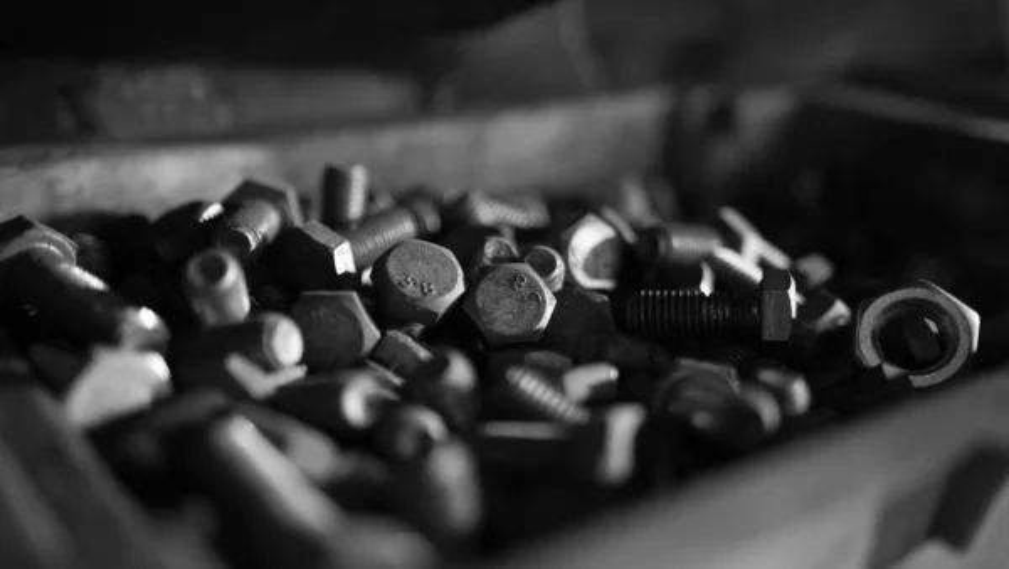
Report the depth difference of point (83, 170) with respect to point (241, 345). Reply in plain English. In this image, point (83, 170) is behind point (241, 345) by roughly 6.5 cm.
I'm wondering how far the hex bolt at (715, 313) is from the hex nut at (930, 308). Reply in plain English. Measured in 3D, the distance from the hex nut at (930, 308) to the hex bolt at (715, 313) is 4.9 cm.
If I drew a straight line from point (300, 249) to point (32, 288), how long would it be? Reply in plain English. Between point (300, 249) and point (32, 288), the distance is 5.9 cm.
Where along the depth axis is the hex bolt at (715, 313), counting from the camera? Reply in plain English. The hex bolt at (715, 313) lies at roughly 31.6 cm from the camera.
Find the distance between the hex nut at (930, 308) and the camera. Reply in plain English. Along the camera's viewing axis, the hex nut at (930, 308) is 30.7 cm out.
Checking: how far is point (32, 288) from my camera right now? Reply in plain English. In this image, the depth of point (32, 288) is roughly 29.4 cm.
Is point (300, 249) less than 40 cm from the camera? Yep.
